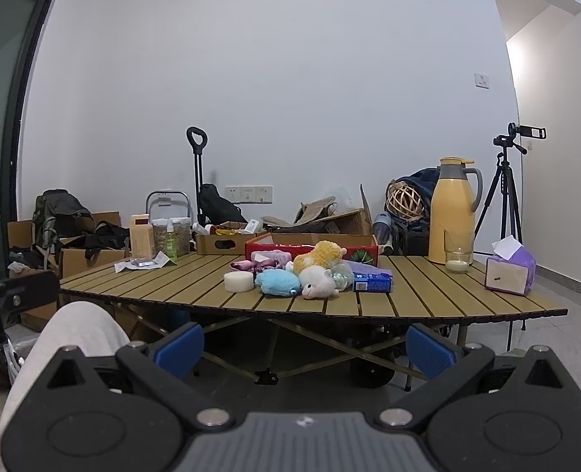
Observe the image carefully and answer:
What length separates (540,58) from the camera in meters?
1.852

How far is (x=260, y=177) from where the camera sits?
62.64 inches

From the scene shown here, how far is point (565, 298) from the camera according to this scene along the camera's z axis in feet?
5.453

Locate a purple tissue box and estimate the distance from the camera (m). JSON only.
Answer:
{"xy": [510, 272], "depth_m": 0.514}

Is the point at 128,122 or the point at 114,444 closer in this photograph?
the point at 114,444

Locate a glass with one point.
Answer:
(458,258)

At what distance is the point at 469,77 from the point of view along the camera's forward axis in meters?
1.348

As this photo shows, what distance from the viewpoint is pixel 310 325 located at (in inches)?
22.65

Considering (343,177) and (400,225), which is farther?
(343,177)

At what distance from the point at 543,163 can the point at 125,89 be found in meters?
3.333

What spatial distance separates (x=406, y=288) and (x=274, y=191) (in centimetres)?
108.6

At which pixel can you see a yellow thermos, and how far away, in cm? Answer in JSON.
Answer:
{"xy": [451, 210], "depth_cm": 78.3}

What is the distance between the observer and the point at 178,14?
1.541 metres

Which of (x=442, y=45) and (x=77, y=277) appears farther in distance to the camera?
(x=442, y=45)

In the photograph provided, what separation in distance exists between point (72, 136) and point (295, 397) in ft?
7.041

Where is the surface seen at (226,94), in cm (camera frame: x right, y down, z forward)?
(-35.6, -77.5, 156.6)

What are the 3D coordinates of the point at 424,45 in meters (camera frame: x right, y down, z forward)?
(0.719, -1.069, 1.369)

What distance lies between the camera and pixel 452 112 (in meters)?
1.392

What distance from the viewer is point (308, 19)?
1.451 metres

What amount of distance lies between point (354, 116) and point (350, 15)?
64.0cm
